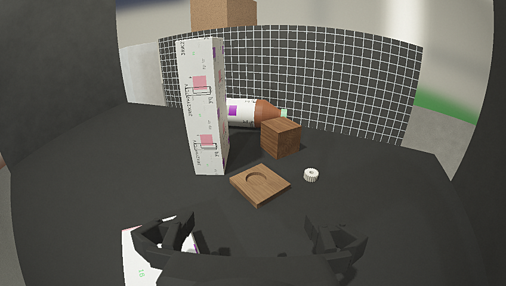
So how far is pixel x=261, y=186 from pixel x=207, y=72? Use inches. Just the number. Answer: 7
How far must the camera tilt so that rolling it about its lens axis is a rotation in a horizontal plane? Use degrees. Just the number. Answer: 60
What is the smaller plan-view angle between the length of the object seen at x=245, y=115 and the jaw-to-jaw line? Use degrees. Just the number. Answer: 11
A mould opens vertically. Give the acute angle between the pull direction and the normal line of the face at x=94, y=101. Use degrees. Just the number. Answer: 90
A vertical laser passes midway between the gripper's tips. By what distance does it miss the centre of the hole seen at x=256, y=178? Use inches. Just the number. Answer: 5
